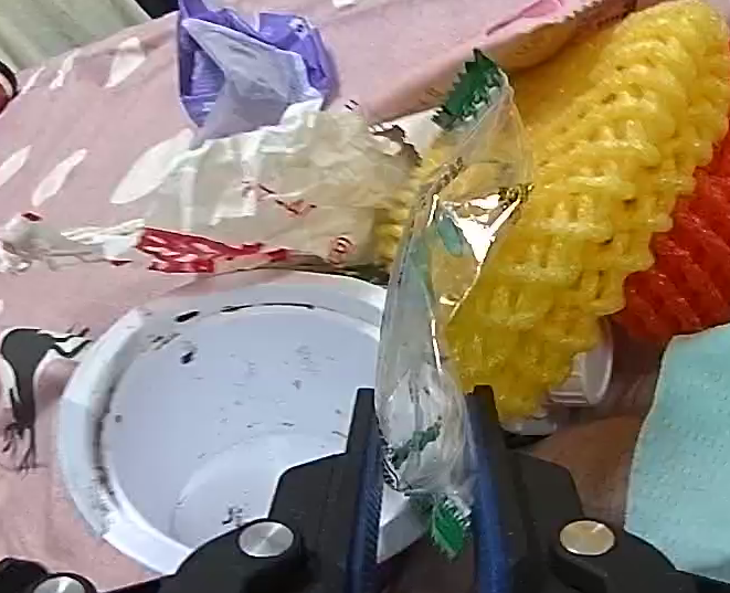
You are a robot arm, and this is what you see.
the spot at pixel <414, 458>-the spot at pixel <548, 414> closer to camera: the spot at pixel <414, 458>
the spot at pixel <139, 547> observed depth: 12.2 centimeters
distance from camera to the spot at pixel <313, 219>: 17.0 centimeters
